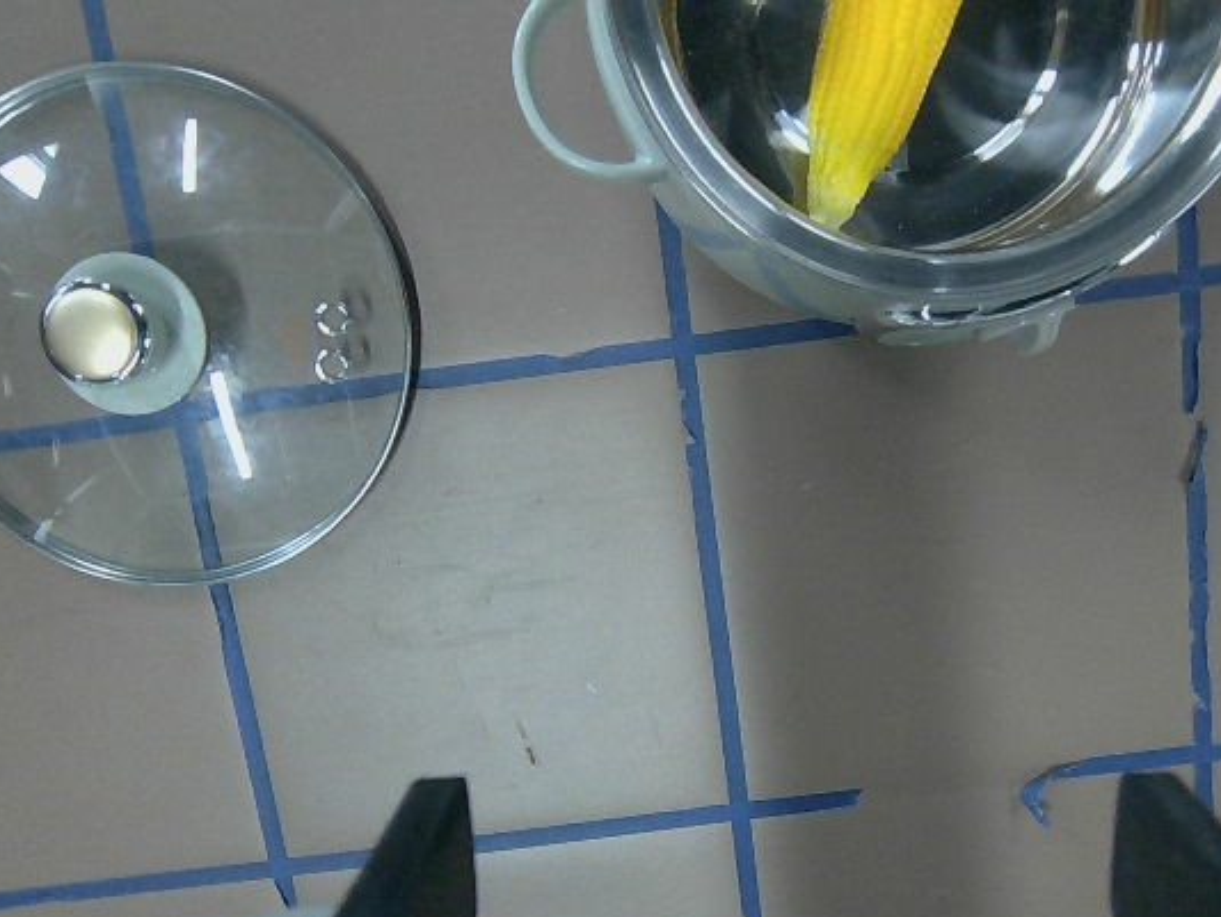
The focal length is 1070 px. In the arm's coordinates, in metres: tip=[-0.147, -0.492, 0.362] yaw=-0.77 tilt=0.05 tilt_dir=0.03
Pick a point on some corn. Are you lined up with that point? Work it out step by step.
Corn: pixel (881, 46)
Where the gripper would land: (727, 497)
Error right in the image: about 0.058 m
Error up in the image: about 0.182 m
Image right, in the arm's axes = (cos(yaw), sin(yaw)) = (cos(-0.77), sin(-0.77)) = (0.718, -0.696)
Image up, in the arm's axes = (-sin(yaw), cos(yaw)) = (0.696, 0.718)
Move = error right * image right + error up * image up = 0.058 * (0.718, -0.696) + 0.182 * (0.696, 0.718) = (0.168, 0.090) m
New position = tip + move = (-0.147, -0.492) + (0.168, 0.090) = (0.021, -0.402) m
Distance to move = sqrt(0.168^2 + 0.090^2) = 0.191 m
Lined up (within 0.02 m)? 0.191 >= 0.02, so no
